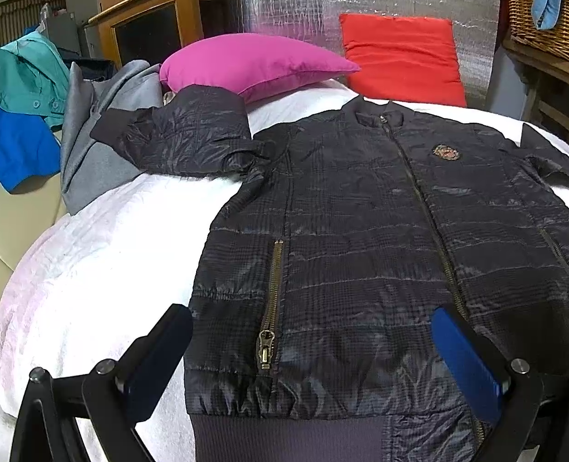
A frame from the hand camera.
[request] How much extra distance from the camera does the point at (250,122) have compared with the magenta pillow at (251,65) in inches?
[reply] Looks like 3.9 in.
[request] distance from camera to the white bed cover at (95,258) in inches?
[reply] The camera is 13.3 in from the white bed cover at (95,258).
[request] Distance of the dark quilted zip-up jacket at (382,241) relative to the white bed cover at (95,258) in inches?
[reply] Close to 15.0 in.
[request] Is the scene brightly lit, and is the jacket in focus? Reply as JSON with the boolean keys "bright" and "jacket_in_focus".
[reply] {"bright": true, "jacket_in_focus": true}
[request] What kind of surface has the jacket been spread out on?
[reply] A bed with a white cover
[request] I'm wondering how far the magenta pillow at (251,65) is from the spot at (80,154). Use inches.
[reply] roughly 15.5 in
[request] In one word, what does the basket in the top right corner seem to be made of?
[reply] Wicker
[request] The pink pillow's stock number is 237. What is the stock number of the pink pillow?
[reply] It's 237
